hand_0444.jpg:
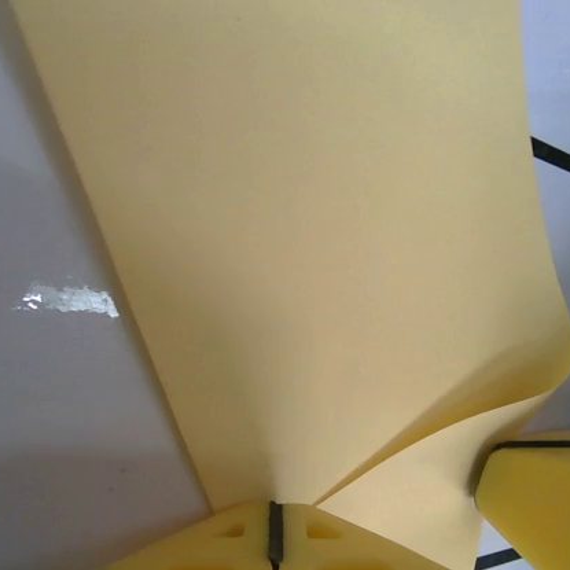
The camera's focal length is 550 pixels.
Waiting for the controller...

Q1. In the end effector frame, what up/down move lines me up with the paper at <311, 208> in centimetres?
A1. up by 5.1

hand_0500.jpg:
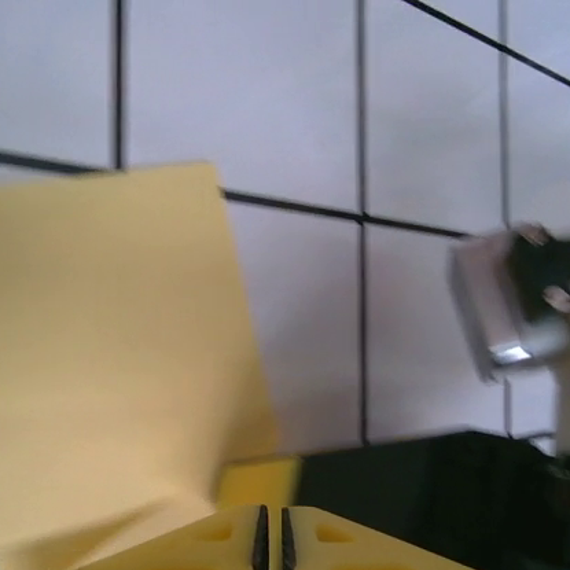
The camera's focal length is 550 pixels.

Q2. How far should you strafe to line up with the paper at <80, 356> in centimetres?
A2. left by 5.5

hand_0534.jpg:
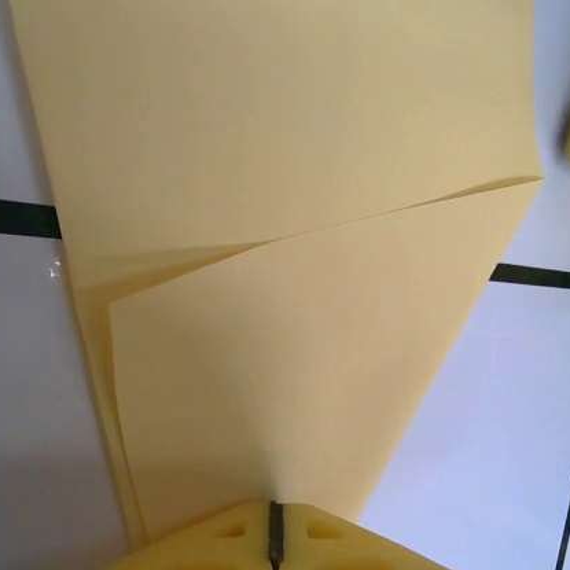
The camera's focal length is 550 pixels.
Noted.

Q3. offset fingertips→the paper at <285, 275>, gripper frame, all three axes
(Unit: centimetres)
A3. right by 0.1; up by 4.2; forward by 1.3

